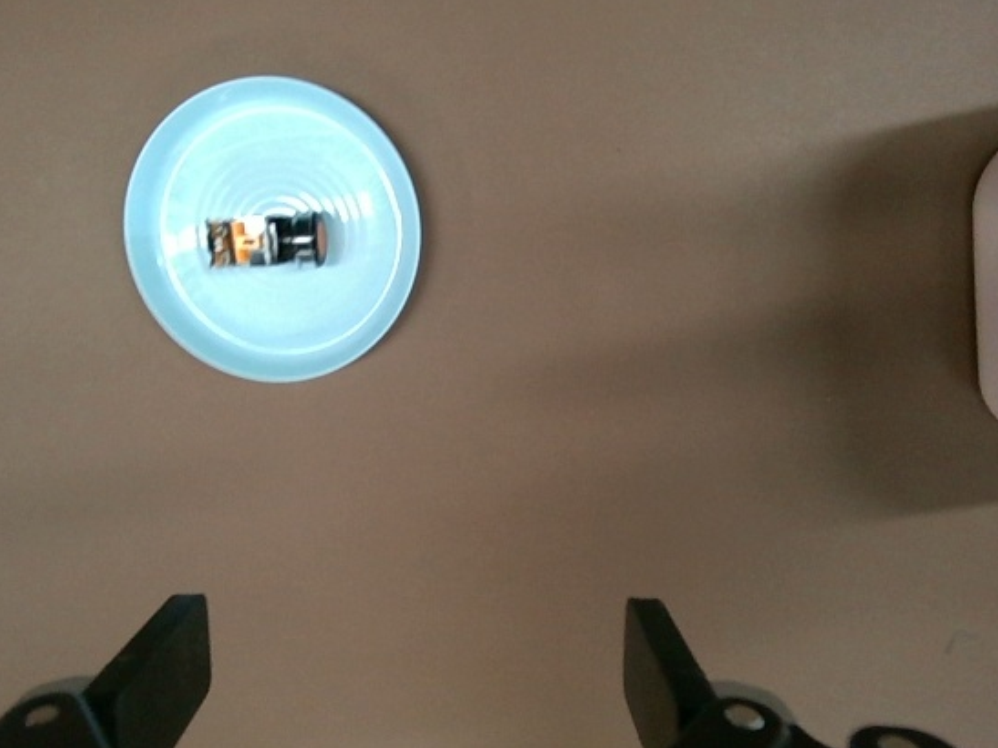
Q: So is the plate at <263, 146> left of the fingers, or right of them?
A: Horizontally, the plate at <263, 146> is offset from the gripper to the left.
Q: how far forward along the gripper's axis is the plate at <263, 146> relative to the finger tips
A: Moving straight along its axis, the tool tip reaches the level of the plate at <263, 146> after 28.8 centimetres.
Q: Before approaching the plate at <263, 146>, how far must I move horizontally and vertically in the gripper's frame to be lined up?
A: Aligning the claw with the plate at <263, 146> in the end effector's frame takes 11.3 centimetres left and 17.5 centimetres up.
